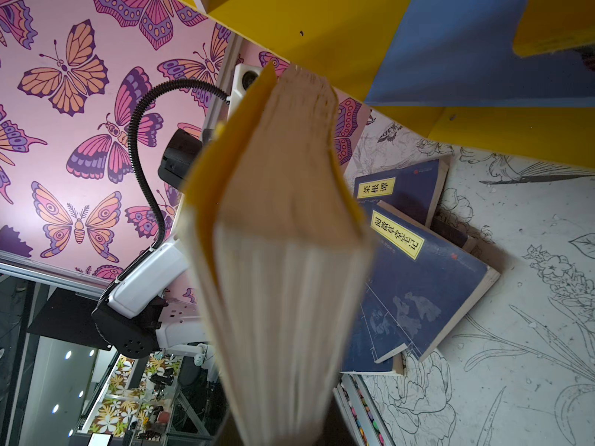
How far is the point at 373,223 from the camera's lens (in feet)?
1.368

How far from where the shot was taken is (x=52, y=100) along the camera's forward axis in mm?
576

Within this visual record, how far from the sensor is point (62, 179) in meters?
0.631

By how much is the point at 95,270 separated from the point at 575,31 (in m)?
0.968

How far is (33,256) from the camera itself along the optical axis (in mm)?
670

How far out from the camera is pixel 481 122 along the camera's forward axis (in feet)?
1.172

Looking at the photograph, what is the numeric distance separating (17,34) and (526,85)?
36.46 inches

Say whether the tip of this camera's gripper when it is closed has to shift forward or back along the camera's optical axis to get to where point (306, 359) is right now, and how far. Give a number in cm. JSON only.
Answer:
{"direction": "back", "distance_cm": 3.8}

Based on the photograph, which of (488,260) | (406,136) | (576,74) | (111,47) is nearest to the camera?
(576,74)

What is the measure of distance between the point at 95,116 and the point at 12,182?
27.7 cm

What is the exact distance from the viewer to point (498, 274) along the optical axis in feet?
0.937

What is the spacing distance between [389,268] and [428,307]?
0.252 feet

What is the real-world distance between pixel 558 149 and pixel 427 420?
1.027ft

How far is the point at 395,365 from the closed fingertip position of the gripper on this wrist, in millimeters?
331

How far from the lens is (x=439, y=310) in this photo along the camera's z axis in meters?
0.308

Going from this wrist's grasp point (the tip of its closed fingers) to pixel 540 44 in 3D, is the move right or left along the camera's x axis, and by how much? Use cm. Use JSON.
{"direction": "right", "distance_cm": 12.1}

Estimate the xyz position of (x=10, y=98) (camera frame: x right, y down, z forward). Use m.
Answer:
(-0.696, -0.283, 0.557)

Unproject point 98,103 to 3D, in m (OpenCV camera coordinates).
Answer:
(-0.505, -0.285, 0.598)

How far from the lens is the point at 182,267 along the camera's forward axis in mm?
393

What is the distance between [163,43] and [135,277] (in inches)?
21.29

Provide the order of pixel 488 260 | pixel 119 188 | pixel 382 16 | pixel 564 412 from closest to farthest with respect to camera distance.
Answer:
pixel 564 412 → pixel 488 260 → pixel 382 16 → pixel 119 188

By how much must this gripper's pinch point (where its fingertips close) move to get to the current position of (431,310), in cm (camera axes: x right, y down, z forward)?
(16.8, 5.0, 22.1)

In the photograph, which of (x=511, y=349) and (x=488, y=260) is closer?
(x=511, y=349)

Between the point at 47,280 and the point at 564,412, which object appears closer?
the point at 564,412

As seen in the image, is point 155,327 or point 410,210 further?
point 155,327

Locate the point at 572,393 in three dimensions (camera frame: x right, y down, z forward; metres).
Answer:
(0.221, 0.129, 0.222)

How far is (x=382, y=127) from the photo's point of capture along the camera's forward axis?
1.987ft
